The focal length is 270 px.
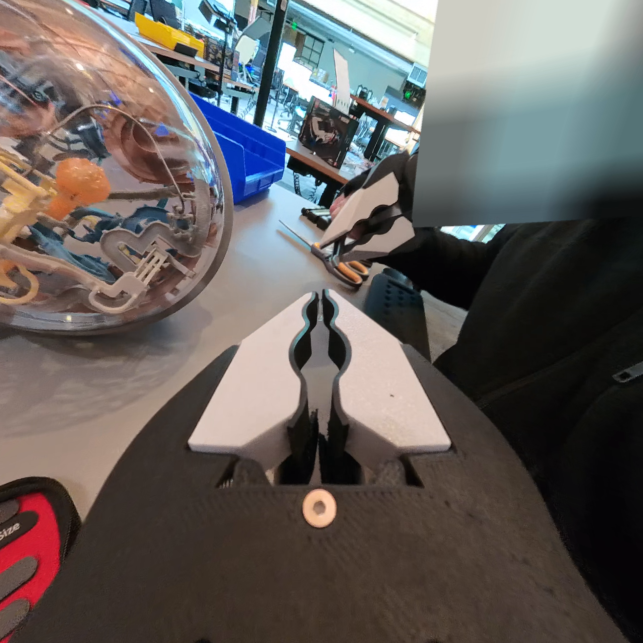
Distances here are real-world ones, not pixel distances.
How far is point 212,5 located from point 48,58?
3.296 meters

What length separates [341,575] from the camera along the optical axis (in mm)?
42

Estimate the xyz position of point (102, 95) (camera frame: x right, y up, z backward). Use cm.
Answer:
(-11.7, 12.1, -14.5)

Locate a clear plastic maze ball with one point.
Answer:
(103,174)

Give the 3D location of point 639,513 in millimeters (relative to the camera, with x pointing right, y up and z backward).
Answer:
(157, -94, -133)

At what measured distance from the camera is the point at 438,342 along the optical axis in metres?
0.436

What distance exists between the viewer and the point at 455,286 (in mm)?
440

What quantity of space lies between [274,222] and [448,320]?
388 millimetres

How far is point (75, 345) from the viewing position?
21.4 centimetres

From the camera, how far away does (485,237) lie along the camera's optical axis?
11.333 ft

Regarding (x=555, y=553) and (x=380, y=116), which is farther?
(x=380, y=116)

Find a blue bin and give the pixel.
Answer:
(251, 153)

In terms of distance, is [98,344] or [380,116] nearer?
[98,344]

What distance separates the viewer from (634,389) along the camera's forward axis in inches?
5.79

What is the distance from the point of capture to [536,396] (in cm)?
18.9

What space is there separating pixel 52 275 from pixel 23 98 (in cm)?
8.6

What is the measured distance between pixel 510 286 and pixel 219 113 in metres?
0.677

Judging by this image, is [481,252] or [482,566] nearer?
[482,566]

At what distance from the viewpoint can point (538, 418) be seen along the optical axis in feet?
0.604
